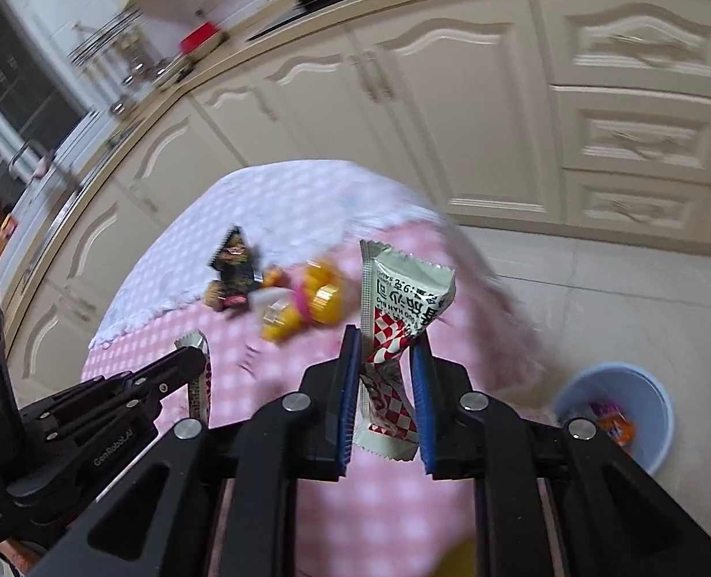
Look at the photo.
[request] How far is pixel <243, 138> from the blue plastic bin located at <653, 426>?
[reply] 59.2 inches
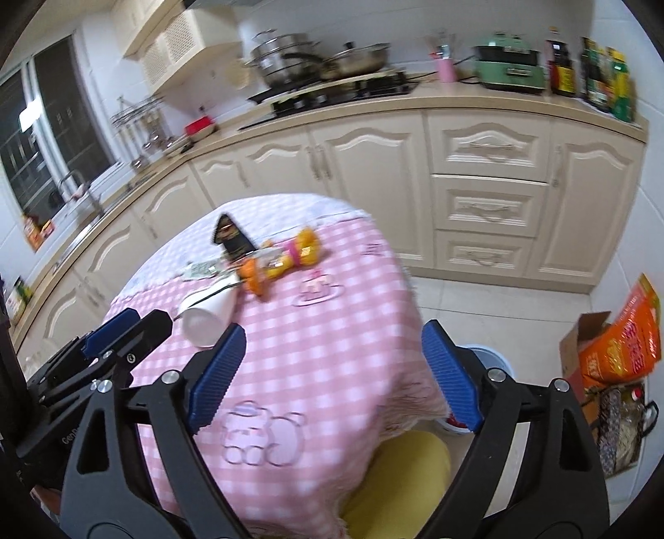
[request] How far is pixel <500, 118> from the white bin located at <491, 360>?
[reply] 26.7 inches
